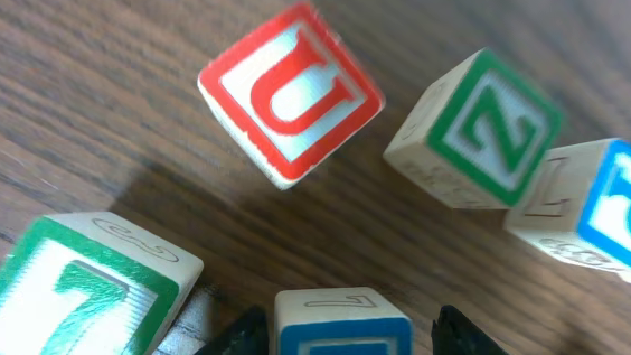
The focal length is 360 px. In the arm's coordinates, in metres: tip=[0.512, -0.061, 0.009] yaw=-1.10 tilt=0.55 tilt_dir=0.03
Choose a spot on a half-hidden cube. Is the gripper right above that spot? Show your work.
Half-hidden cube: at (93, 281)
Where the gripper would land: (344, 327)
Offset right in the image ≈ -0.054 m
Offset up in the image ≈ 0.016 m
Image right, in the arm's axes = (cos(yaw), sin(yaw)) = (cos(-1.10), sin(-1.10)) = (0.454, -0.891)
Image up, in the arm's axes = (-sin(yaw), cos(yaw)) = (0.891, 0.454)
Move = offset right * image right + offset up * image up = -0.054 * (0.454, -0.891) + 0.016 * (0.891, 0.454) = (-0.010, 0.055) m
Target = tip + move = (0.512, -0.061) + (-0.010, 0.055) = (0.502, -0.006) m
Distance to move = sqrt((-0.010)^2 + 0.055^2) = 0.056 m
Lined up (within 0.02 m)? 0.056 >= 0.02, so no
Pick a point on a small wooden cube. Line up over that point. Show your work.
Small wooden cube: at (344, 332)
Where the gripper would land: (344, 327)
Offset right in the image ≈ -0.004 m
Offset up in the image ≈ 0.003 m
Image right, in the arm's axes = (cos(yaw), sin(yaw)) = (cos(-1.10), sin(-1.10)) = (0.454, -0.891)
Image up, in the arm's axes = (-sin(yaw), cos(yaw)) = (0.891, 0.454)
Move = offset right * image right + offset up * image up = -0.004 * (0.454, -0.891) + 0.003 * (0.891, 0.454) = (0.001, 0.005) m
Target = tip + move = (0.512, -0.061) + (0.001, 0.005) = (0.513, -0.056) m
Distance to move = sqrt(0.001^2 + 0.005^2) = 0.005 m
Lined up already (within 0.02 m)? 0.005 < 0.02, so yes
